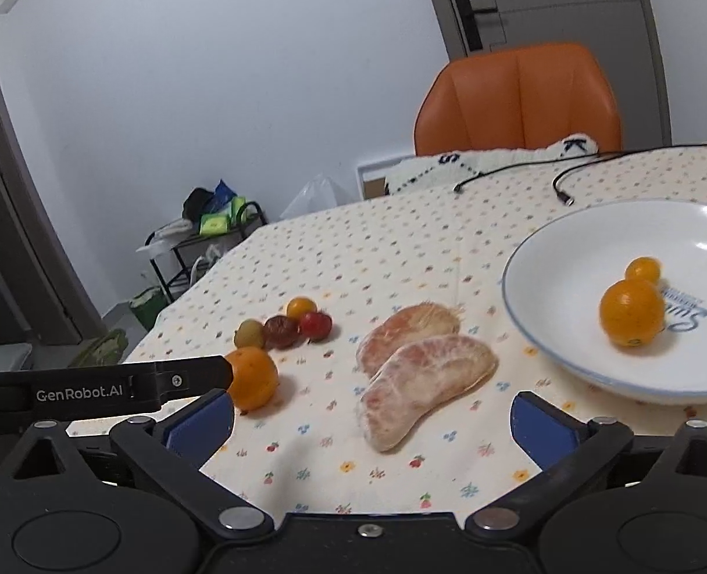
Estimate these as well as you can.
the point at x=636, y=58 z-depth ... 129 cm
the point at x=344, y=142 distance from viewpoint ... 180 cm
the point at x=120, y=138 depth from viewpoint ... 203 cm
